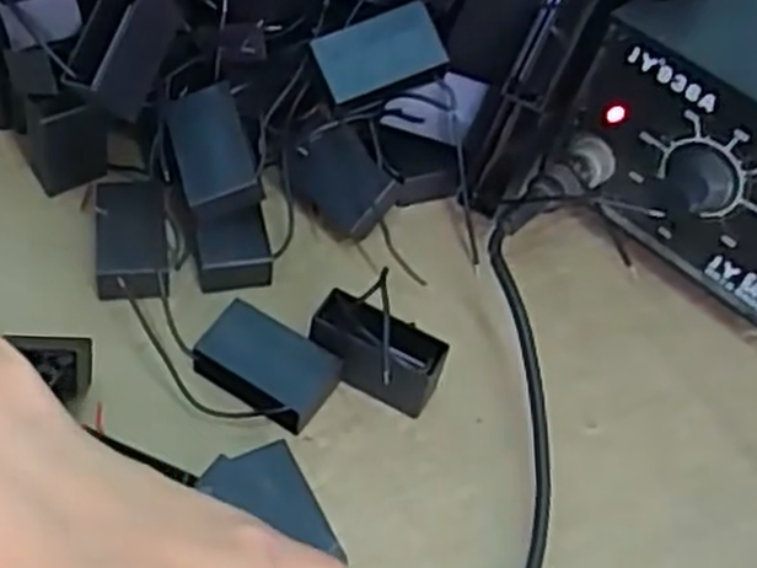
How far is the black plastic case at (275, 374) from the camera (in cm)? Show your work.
Opposite edges: (208, 328), (325, 402)
Physical size ≈ 5.1 cm
Size in the image = √((325 − 208)² + (402 − 328)²) = 138 px
Focal length ≈ 980 px
Distance from the camera = focal length × physical size / size in the image = 980 × 5.1 / 138 = 36.2 cm
